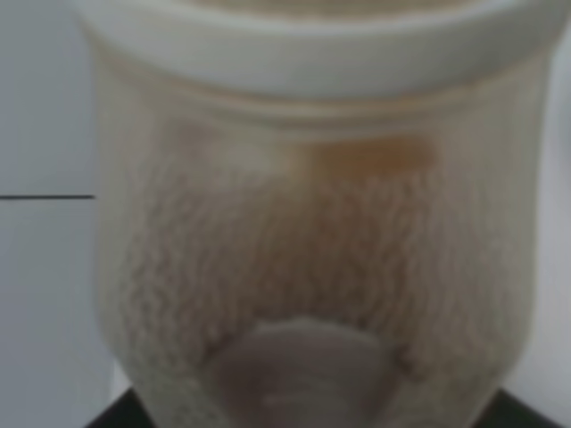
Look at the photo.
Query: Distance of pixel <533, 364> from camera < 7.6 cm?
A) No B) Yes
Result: A
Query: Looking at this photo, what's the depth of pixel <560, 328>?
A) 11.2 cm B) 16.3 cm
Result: B
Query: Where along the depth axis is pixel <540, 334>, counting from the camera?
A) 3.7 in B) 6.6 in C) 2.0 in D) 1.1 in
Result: B
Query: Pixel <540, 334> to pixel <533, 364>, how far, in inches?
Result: 0.4 in.
